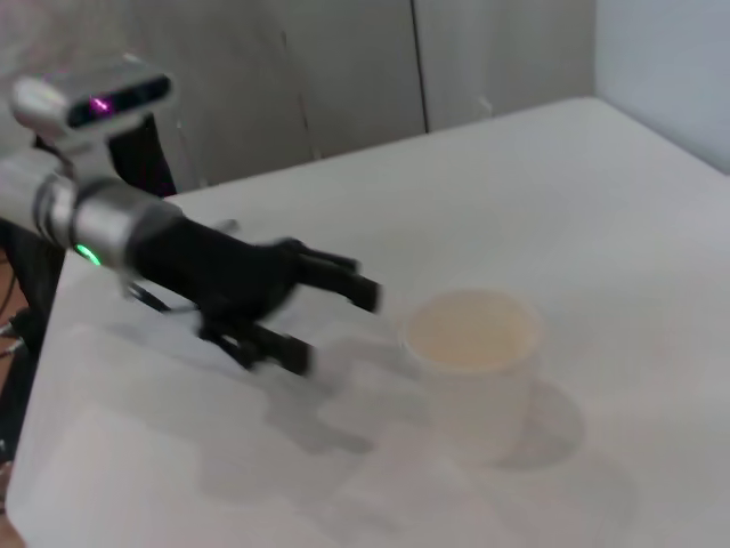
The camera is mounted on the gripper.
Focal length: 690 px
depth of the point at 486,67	148.1 centimeters
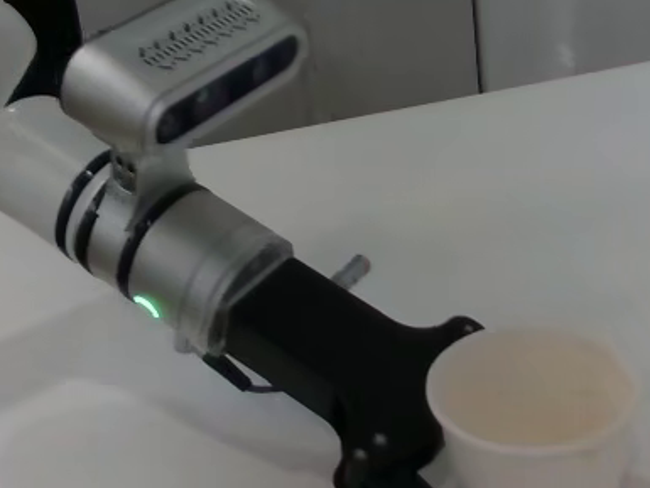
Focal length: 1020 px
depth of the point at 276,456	47.6 centimeters
